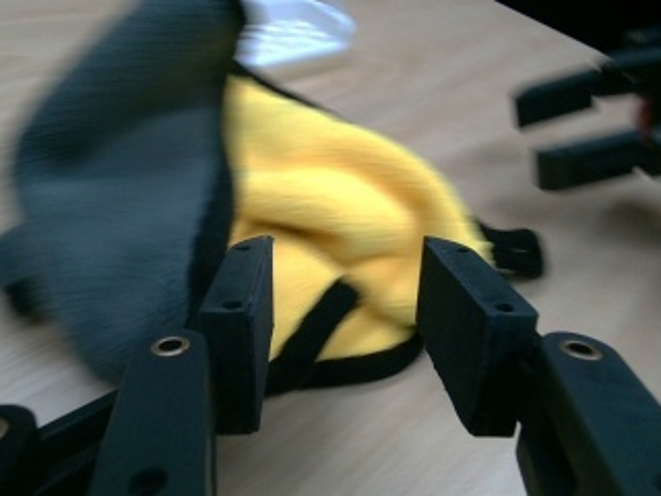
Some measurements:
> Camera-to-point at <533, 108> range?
Approx. 25.3 cm.
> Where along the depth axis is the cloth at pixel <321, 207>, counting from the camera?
Approx. 16.3 cm.
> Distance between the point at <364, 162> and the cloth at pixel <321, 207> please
Approx. 2.9 cm.
